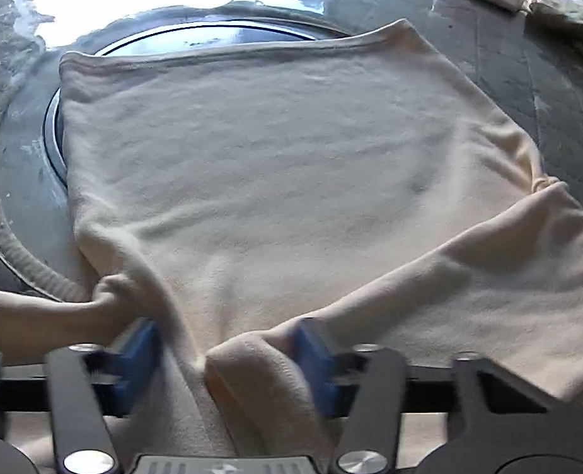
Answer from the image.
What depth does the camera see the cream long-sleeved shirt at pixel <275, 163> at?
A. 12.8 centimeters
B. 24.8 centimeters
B. 24.8 centimeters
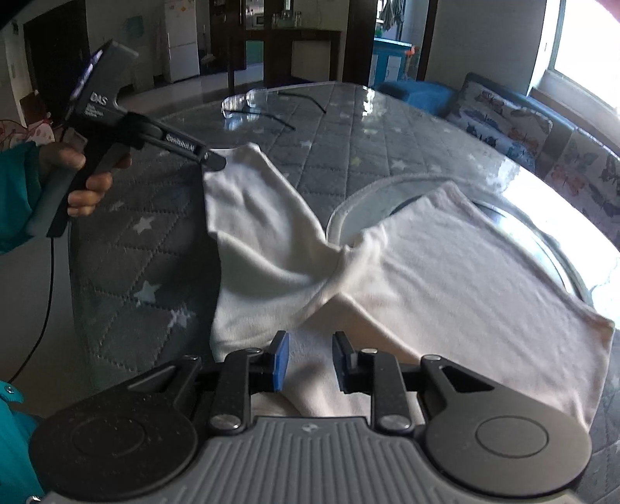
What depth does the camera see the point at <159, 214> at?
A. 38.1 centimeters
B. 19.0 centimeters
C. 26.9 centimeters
C. 26.9 centimeters
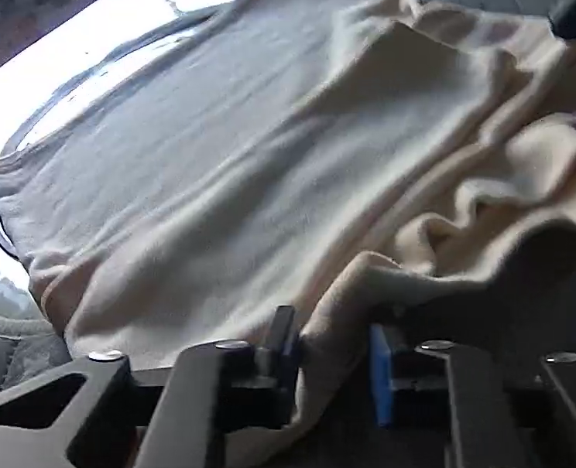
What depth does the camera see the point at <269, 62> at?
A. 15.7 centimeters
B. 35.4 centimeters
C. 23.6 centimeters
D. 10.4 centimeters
B. 35.4 centimeters
